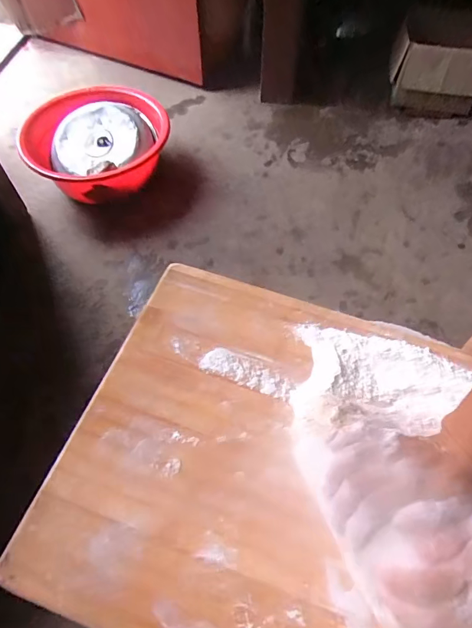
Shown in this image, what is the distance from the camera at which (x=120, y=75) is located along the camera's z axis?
6.082 ft

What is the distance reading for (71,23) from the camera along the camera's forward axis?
169.3 centimetres

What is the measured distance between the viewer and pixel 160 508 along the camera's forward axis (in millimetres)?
421

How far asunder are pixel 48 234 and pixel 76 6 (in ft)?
3.287

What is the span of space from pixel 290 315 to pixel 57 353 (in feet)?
2.797

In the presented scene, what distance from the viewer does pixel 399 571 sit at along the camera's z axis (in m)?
0.316

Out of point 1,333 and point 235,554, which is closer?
point 235,554

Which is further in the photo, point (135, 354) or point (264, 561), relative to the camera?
point (135, 354)

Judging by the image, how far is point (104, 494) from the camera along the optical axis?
16.79 inches

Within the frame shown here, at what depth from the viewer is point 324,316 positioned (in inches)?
21.70

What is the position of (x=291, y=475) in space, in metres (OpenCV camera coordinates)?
(0.060, 0.174, 0.444)

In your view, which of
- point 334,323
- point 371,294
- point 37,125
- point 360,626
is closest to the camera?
point 360,626

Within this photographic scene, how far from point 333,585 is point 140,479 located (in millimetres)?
215

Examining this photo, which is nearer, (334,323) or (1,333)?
(334,323)

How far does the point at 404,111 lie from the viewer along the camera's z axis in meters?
1.775

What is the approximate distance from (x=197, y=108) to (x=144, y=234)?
677mm

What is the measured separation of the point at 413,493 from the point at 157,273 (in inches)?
43.98

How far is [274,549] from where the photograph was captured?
0.406 m

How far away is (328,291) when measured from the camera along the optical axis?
4.003 ft

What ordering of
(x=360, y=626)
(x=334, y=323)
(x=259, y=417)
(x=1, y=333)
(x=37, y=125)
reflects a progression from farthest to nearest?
(x=37, y=125) > (x=1, y=333) > (x=334, y=323) > (x=259, y=417) > (x=360, y=626)

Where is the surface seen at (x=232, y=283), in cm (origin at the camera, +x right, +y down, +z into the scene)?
(-0.5, -4.3, 57.3)

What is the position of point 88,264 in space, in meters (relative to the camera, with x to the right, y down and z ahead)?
(-0.459, -0.155, 1.283)

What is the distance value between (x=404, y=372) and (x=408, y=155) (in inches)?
55.18
